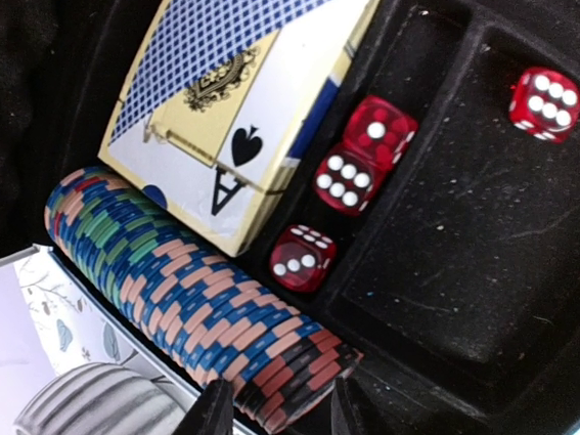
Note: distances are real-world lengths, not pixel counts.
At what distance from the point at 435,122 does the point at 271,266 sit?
2.49 inches

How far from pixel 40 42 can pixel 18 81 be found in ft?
0.052

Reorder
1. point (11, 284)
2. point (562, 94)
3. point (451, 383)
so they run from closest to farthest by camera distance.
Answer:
point (562, 94)
point (451, 383)
point (11, 284)

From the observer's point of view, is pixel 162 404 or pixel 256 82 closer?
pixel 256 82

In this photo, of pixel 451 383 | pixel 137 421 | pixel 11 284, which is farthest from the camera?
pixel 11 284

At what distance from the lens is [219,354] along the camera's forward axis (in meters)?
0.088

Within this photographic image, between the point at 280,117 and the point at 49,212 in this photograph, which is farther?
the point at 49,212

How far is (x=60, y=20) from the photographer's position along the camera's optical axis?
9.2cm

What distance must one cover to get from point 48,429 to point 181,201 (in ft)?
0.375

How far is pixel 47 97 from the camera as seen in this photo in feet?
0.337

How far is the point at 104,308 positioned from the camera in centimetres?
11.9

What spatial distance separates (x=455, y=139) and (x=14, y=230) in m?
0.177

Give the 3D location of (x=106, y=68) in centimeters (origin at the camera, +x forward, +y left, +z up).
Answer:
(10.2, 6.3, 5.2)

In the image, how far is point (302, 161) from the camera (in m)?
0.101

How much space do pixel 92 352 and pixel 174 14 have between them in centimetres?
19.9

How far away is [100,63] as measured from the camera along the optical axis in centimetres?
10.0

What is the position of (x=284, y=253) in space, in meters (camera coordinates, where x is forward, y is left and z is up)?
(0.103, 0.002, -0.011)

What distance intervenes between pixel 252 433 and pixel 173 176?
0.086 meters

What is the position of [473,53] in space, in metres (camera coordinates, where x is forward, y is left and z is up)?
(0.077, -0.049, 0.043)

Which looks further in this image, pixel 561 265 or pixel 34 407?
pixel 34 407

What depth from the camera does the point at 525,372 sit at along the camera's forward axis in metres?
0.092

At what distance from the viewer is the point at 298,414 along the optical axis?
83 millimetres

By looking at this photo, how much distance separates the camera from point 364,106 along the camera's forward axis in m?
0.088
